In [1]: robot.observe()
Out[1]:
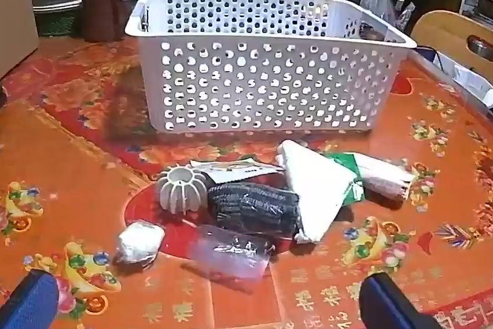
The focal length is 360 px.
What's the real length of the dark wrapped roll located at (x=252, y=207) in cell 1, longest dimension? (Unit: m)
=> I'd guess 0.069 m.
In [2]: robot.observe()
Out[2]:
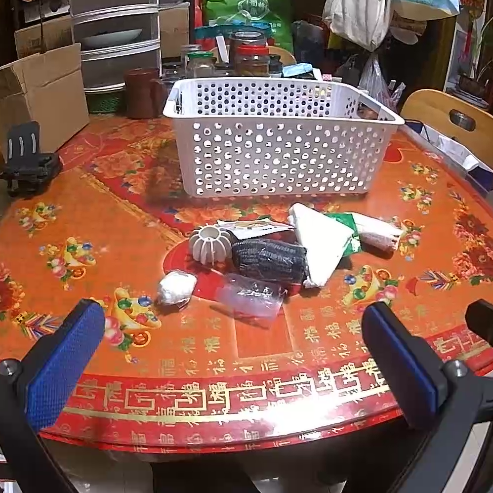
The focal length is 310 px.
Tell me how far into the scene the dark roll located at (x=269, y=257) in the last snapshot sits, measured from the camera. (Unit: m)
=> Roughly 0.264 m.
